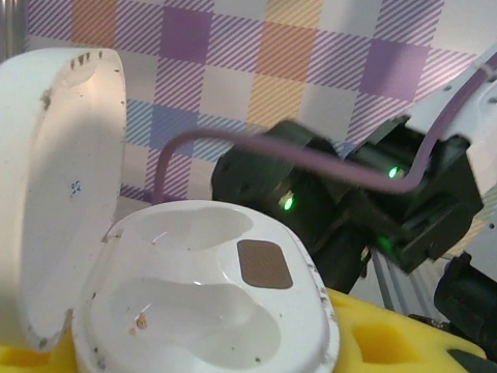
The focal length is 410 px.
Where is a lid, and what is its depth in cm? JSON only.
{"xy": [20, 282], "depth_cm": 5.2}
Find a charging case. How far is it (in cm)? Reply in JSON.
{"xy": [188, 300], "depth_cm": 6.4}
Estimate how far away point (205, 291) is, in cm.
6.6
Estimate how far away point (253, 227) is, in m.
0.08
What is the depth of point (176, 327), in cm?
6.1
